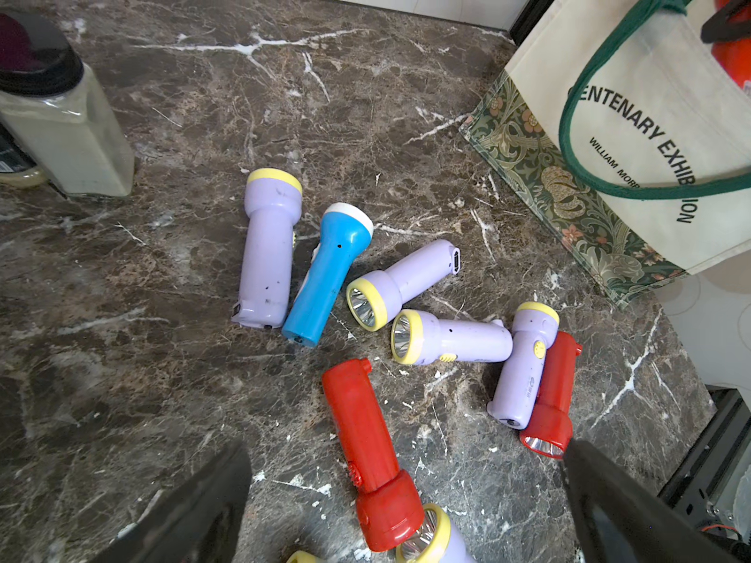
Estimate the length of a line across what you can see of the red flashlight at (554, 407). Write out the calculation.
Real span ≈ 11.6 cm
Opposite edges: (539, 453), (576, 343)
Span in pixels = sqrt((576 - 539)^2 + (453 - 343)^2) = 116 px
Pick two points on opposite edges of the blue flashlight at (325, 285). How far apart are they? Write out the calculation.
Real span ≈ 11.7 cm
Opposite edges: (304, 345), (354, 206)
Span in pixels = sqrt((354 - 304)^2 + (345 - 206)^2) = 148 px
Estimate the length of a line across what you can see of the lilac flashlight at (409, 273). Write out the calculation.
Real span ≈ 11.9 cm
Opposite edges: (353, 314), (451, 243)
Span in pixels = sqrt((451 - 353)^2 + (314 - 243)^2) = 121 px
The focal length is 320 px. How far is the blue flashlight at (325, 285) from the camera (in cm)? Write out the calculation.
Distance = focal length * real span / span in pixels = 320 * 11.7 / 148 = 25.3 cm
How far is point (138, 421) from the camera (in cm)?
21.0
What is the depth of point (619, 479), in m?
0.076
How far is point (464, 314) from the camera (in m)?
0.346
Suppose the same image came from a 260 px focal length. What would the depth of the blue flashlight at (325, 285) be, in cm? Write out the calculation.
Distance = focal length * real span / span in pixels = 260 * 11.7 / 148 = 20.6 cm
